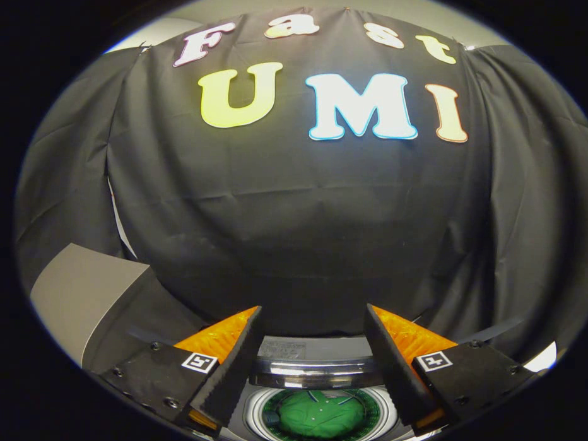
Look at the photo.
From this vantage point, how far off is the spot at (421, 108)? Around 52.3 centimeters
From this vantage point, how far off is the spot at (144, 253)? Around 75.9 centimeters
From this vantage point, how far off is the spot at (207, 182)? Around 69.5 centimeters
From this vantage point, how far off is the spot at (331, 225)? Around 70.3 centimeters
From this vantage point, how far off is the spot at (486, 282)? Around 50.6 centimeters
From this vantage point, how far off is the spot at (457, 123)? Around 52.2 centimeters
